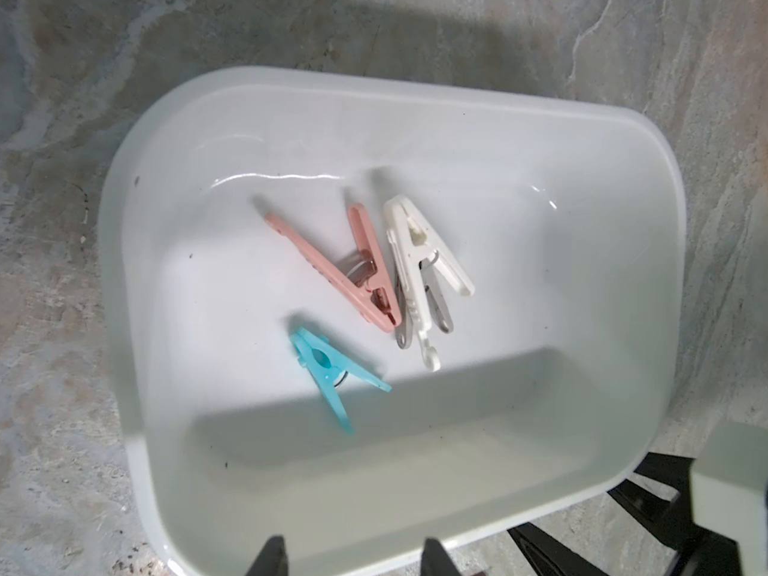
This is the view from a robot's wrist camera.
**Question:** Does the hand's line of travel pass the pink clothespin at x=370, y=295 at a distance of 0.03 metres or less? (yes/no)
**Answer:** Yes

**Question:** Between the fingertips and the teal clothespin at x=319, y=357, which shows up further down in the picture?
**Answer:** The fingertips

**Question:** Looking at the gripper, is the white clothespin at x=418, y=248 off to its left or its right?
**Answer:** Right

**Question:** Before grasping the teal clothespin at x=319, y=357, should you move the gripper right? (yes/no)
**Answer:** No

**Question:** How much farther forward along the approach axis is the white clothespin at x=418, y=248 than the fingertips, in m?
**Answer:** 0.125 metres

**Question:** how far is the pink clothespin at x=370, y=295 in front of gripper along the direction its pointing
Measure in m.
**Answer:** 0.123 metres

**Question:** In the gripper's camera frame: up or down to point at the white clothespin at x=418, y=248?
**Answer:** Up

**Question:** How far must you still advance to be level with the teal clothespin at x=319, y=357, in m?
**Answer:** 0.108 metres

